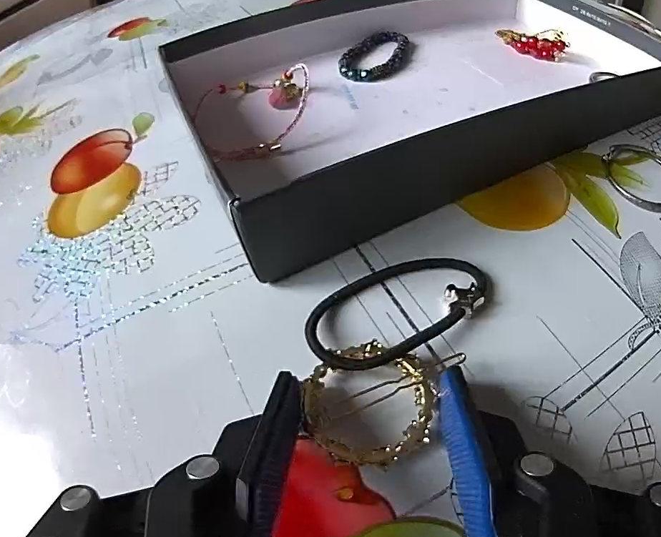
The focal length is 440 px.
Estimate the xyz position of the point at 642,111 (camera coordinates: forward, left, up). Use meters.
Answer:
(0.200, -0.181, 0.095)

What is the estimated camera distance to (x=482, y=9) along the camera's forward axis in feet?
0.967

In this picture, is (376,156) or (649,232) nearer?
(376,156)

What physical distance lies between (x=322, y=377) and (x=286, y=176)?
0.095 m

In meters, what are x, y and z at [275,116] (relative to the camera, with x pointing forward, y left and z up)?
(0.222, 0.030, 0.080)

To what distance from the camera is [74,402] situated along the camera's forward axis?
13.2 centimetres

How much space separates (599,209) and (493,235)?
56mm

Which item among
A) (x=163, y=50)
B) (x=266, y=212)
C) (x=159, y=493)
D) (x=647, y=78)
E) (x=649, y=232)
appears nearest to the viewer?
(x=159, y=493)

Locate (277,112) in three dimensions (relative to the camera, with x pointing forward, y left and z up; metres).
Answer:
(0.224, 0.029, 0.083)

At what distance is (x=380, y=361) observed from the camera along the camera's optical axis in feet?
0.424

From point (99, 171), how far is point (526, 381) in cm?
22.9

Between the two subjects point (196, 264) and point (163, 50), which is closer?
point (196, 264)

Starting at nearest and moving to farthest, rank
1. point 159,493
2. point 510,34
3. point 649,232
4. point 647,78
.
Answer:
point 159,493 → point 649,232 → point 647,78 → point 510,34

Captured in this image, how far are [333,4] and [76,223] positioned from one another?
20.3cm

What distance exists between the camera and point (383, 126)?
208mm

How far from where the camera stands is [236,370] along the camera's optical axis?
0.136m

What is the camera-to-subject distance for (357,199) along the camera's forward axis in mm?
145

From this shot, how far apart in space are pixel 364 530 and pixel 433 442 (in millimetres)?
32

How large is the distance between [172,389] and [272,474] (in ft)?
0.205

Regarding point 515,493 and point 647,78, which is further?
point 647,78

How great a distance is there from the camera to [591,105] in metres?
0.169

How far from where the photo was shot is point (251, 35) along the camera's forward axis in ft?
0.793

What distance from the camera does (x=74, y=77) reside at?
323 millimetres
